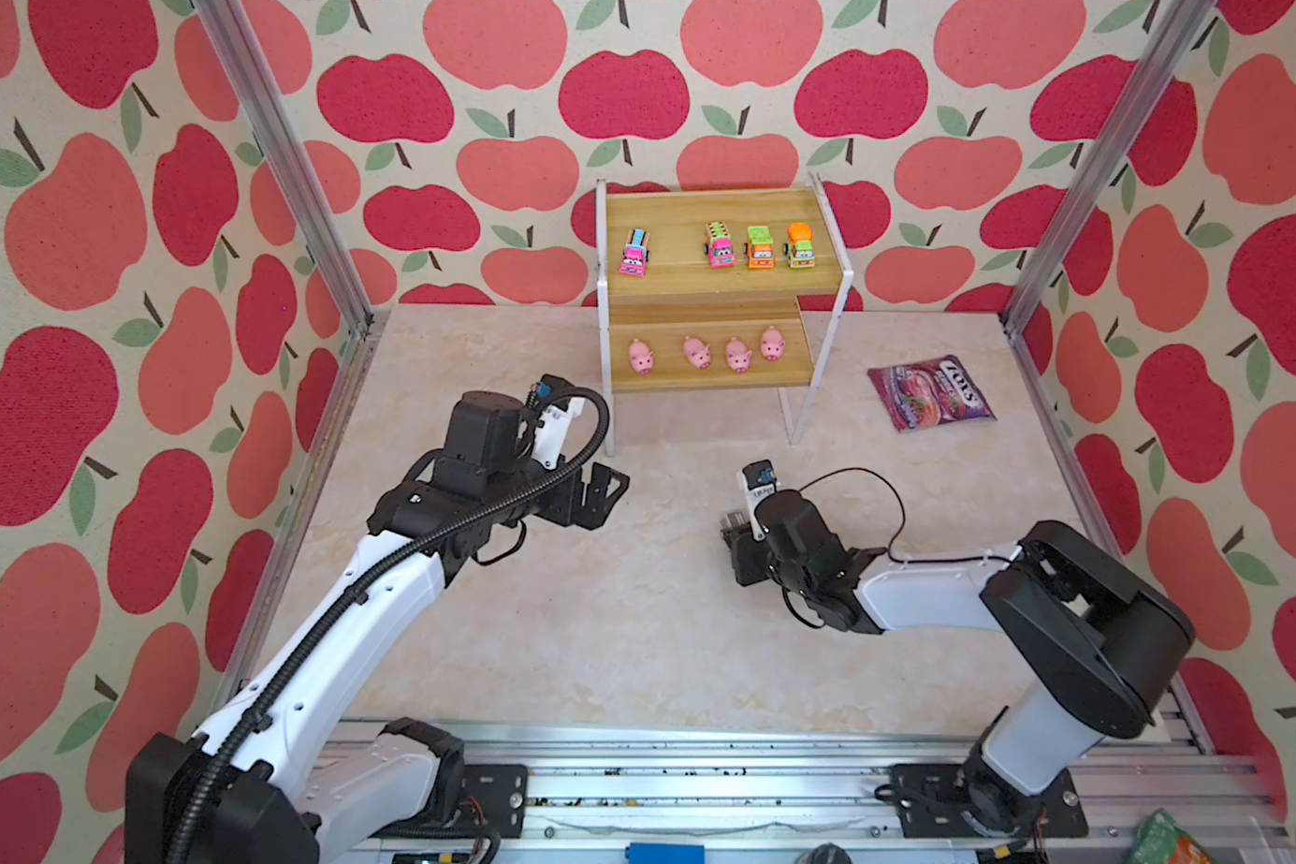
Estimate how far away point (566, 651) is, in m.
0.865
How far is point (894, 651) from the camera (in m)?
0.866
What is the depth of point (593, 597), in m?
0.912
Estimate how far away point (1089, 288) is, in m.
1.072
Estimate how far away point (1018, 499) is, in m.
1.003
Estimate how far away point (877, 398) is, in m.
1.121
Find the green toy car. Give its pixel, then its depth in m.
(761, 256), 0.808 m
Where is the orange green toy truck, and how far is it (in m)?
(798, 245), 0.808 m
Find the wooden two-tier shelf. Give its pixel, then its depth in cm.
(698, 289), 80.1 cm
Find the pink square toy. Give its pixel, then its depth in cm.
(697, 353), 93.4 cm
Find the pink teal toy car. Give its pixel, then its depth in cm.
(634, 261), 79.9 cm
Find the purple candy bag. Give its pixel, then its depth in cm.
(928, 391), 108.9 cm
